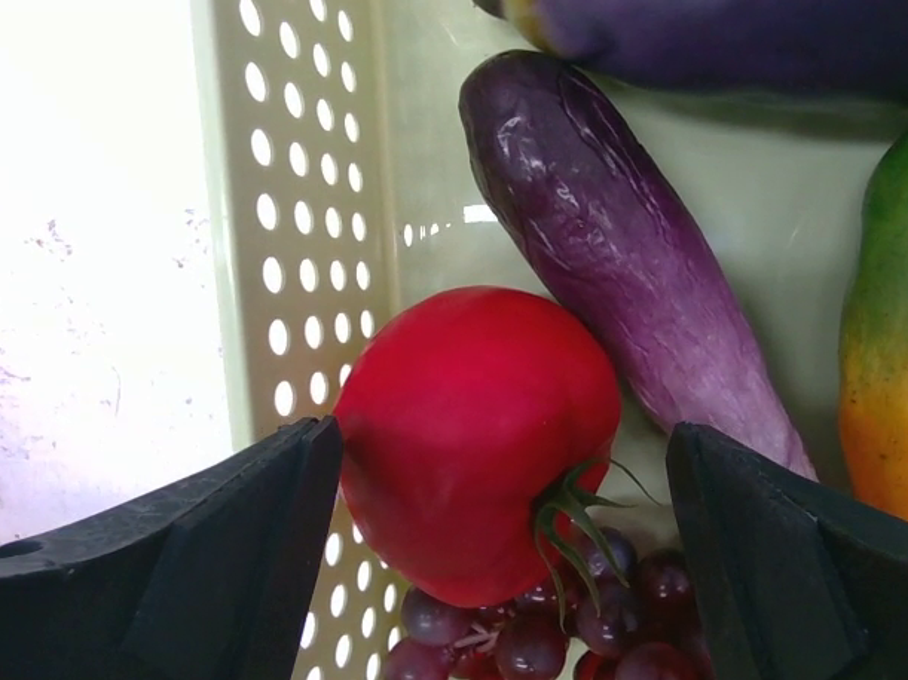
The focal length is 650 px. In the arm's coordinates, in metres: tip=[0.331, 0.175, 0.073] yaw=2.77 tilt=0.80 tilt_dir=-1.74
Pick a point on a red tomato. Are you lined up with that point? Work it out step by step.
Red tomato: pixel (479, 407)
Where the gripper would land if lowered straight down: (502, 434)
Gap right in the picture ≈ -0.004 m
Gap up in the picture ≈ 0.008 m
Picture right, in the arm's axes = (cos(yaw), sin(yaw)) = (cos(2.77), sin(2.77)) = (-0.932, 0.363)
Picture up, in the arm's axes = (-sin(yaw), cos(yaw)) = (-0.363, -0.932)
Move = gap right × picture right + gap up × picture up = -0.004 × (-0.932, 0.363) + 0.008 × (-0.363, -0.932) = (0.001, -0.009) m
Target = tip + move = (0.331, 0.175) + (0.001, -0.009) = (0.332, 0.166) m
Length of the move = √(0.001² + (-0.009)²) = 0.009 m
Lined up (within 0.02 m)? 0.009 < 0.02, so yes
